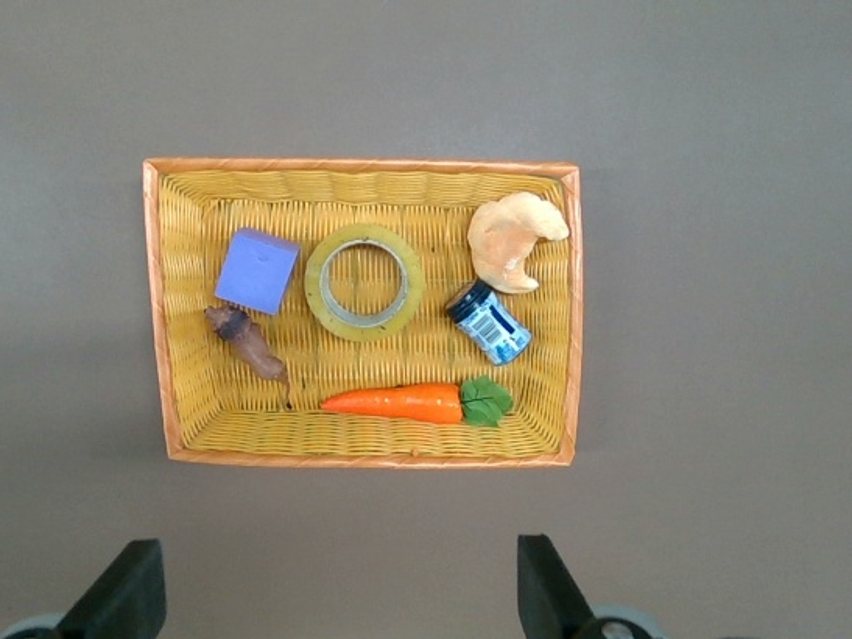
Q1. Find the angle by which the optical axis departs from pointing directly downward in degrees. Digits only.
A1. 9

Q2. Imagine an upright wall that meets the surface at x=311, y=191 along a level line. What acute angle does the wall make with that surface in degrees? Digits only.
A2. 25

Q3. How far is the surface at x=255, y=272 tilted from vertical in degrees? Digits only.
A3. 88

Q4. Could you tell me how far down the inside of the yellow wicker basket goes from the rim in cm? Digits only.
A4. 6.7

